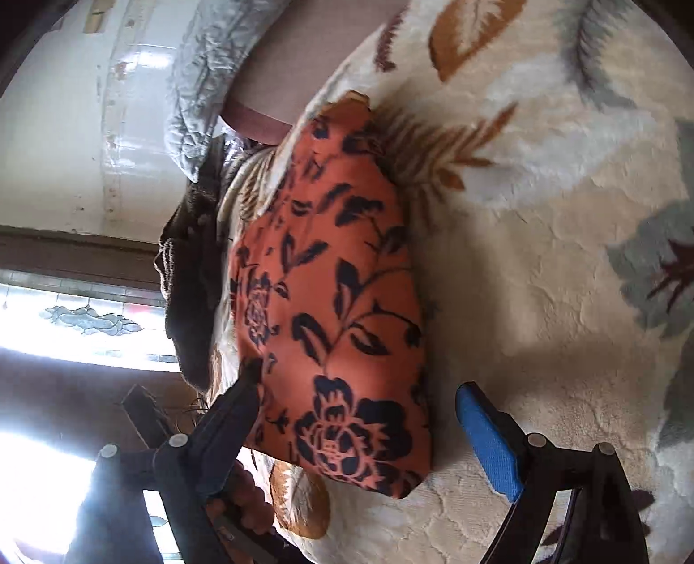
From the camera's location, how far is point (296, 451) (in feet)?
0.497

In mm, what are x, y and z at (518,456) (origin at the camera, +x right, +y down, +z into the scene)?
(52, 51, 58)

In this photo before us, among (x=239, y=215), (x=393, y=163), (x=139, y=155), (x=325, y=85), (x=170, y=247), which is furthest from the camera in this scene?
(x=139, y=155)

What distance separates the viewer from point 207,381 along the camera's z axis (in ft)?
2.027

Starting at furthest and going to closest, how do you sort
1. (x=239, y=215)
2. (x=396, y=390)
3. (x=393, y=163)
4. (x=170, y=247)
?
(x=170, y=247) → (x=239, y=215) → (x=393, y=163) → (x=396, y=390)

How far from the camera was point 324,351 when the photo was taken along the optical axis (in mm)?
142

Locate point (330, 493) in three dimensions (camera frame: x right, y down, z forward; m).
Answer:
(-0.016, 0.179, 0.184)

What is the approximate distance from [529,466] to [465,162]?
0.159 metres

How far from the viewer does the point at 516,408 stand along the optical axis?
0.099 m

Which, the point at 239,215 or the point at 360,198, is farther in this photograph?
the point at 239,215

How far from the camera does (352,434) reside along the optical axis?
0.115 meters

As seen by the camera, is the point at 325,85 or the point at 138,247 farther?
the point at 138,247

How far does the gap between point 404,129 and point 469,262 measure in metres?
0.131

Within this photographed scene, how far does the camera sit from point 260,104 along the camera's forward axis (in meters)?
0.452

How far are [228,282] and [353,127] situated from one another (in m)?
0.453

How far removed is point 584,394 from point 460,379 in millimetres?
67

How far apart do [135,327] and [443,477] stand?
127.5 centimetres

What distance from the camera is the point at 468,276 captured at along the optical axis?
136 millimetres

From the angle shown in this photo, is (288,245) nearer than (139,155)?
Yes

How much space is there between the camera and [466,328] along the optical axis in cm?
13.2

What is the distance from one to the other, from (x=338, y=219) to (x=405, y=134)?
0.339ft

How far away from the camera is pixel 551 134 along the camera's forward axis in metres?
0.104

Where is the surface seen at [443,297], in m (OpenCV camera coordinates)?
(0.054, 0.008, 0.147)
